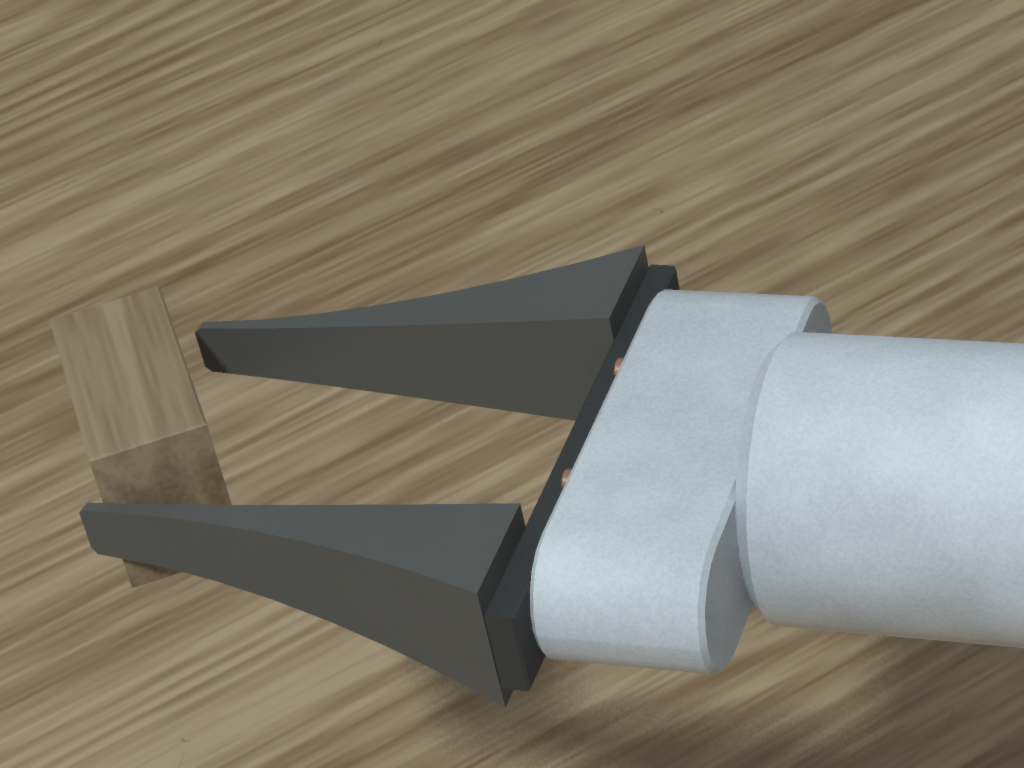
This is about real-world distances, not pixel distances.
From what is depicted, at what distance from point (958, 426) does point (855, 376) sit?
2.3cm

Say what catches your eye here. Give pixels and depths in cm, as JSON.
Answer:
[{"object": "block", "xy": [138, 409], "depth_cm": 59.3}]

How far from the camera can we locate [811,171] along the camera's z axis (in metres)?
0.945

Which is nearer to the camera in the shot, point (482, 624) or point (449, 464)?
point (482, 624)

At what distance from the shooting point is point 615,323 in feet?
1.959

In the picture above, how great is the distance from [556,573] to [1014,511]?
8.2 cm

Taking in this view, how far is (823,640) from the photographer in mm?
837

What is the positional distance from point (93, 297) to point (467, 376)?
0.322 m

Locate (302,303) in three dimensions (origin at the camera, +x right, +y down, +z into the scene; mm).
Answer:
(-64, -25, 912)

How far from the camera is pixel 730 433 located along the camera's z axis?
558mm

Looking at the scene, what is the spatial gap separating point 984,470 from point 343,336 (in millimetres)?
153

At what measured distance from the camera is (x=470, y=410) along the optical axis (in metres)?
0.887

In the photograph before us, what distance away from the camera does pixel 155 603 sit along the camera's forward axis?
2.772ft

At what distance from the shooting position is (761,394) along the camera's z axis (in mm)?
545

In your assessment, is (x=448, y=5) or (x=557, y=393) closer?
(x=557, y=393)

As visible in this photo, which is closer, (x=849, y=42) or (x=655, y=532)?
(x=655, y=532)

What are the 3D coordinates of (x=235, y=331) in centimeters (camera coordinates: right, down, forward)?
(-5.8, -1.1, 62.8)

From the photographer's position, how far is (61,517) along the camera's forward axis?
33.98 inches
